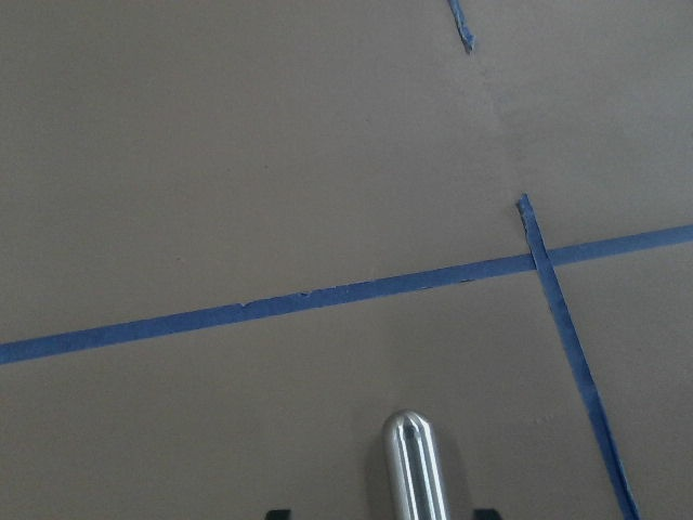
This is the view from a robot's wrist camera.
the spot at pixel <181, 156> camera distance: 28.2 cm.
the spot at pixel <574, 414> depth value: 25.9 cm.
depth reading for the spot at pixel <671, 41>: 35.3 cm.
range to the spot at pixel <249, 160>: 28.6 cm.
camera-to-spot at pixel <121, 167> distance: 27.6 cm.
the spot at pixel <671, 41> to the spot at pixel <211, 99> straight line: 31.9 cm.
the spot at pixel <211, 99> depth (from camera): 29.6 cm.
